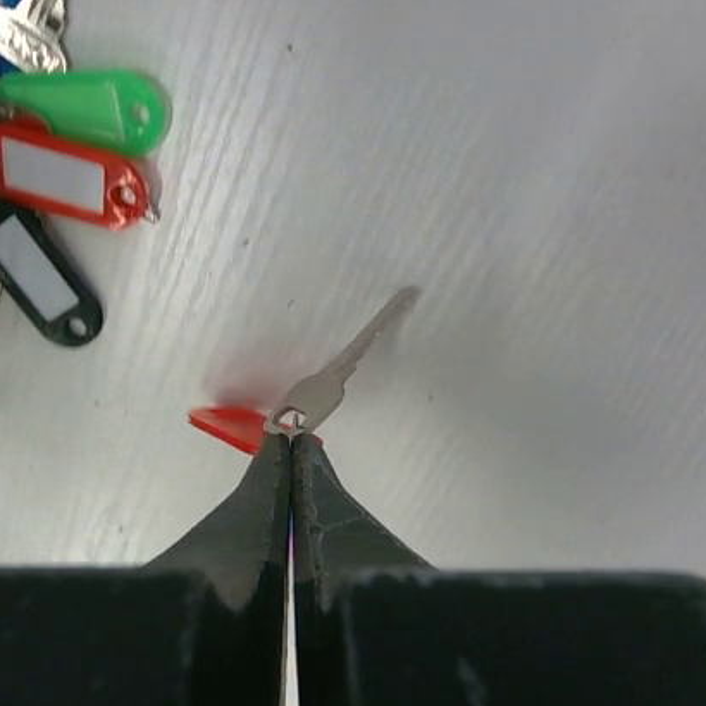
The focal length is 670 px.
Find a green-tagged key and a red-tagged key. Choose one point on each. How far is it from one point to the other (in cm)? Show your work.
Green-tagged key: at (116, 111), depth: about 17.4 cm
Red-tagged key: at (43, 171), depth: about 18.1 cm
Offset in the image plane: about 2.5 cm
Depth offset = 18.1 - 17.4 = 0.7 cm
Total distance = sqrt(offset in the image plane^2 + depth offset^2) = sqrt(2.5^2 + 0.7^2) = 2.6 cm
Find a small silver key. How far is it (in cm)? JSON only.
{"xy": [23, 33], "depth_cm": 17.3}
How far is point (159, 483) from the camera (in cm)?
21.6
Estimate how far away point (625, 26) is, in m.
0.148
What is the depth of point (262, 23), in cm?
16.3
